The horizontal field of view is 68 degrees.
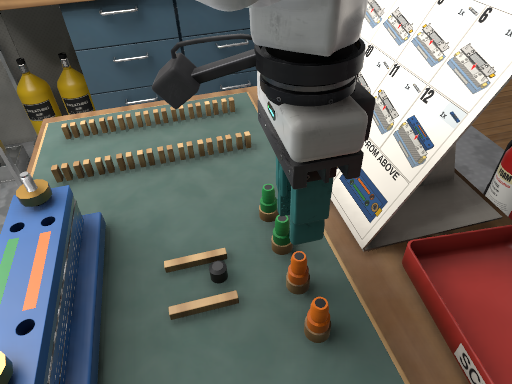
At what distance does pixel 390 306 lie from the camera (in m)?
0.397

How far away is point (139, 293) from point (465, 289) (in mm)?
345

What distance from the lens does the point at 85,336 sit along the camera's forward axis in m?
0.346

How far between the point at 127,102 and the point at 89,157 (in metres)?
1.259

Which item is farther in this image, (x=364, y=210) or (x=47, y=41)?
(x=47, y=41)

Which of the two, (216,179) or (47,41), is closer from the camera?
(216,179)

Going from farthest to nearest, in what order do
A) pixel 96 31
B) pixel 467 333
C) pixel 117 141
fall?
pixel 96 31 > pixel 117 141 > pixel 467 333

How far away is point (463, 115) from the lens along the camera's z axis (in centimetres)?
37.2

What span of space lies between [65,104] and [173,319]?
6.634 feet

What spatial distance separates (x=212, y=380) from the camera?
0.336m

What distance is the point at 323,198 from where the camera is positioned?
0.295 metres

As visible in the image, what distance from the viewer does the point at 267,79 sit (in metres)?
0.242

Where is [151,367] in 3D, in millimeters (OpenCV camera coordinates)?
(-95, 159, 347)

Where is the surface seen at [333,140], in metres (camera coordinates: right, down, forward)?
(0.048, -0.032, 0.235)

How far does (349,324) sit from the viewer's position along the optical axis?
0.371m

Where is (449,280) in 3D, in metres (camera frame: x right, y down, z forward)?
(0.209, 0.096, 0.413)

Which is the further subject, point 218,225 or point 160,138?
point 160,138

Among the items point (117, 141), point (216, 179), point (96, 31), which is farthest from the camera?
point (96, 31)

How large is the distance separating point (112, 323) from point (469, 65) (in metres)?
0.436

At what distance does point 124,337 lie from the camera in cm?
37.0

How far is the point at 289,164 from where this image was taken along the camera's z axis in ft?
0.821

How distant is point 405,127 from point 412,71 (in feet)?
0.220
